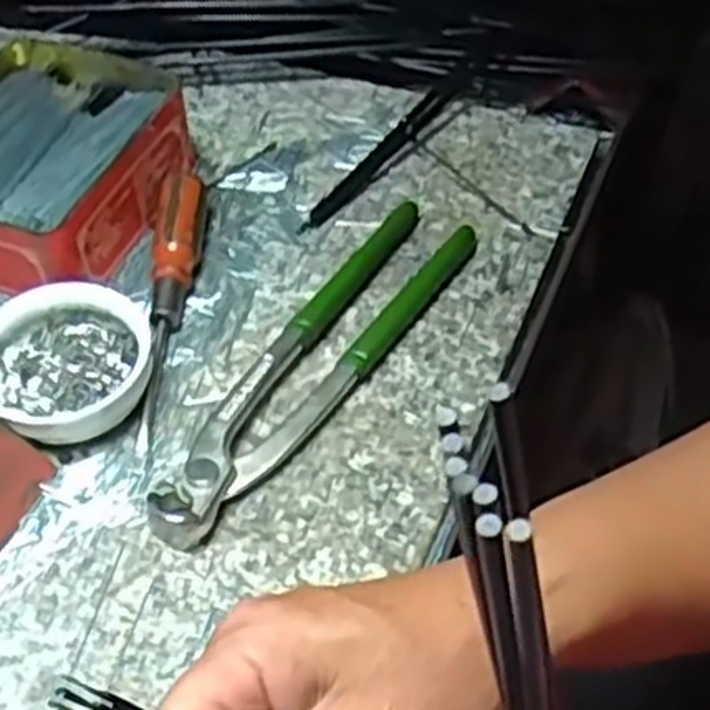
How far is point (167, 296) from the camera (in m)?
0.43
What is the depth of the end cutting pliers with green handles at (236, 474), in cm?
42.4
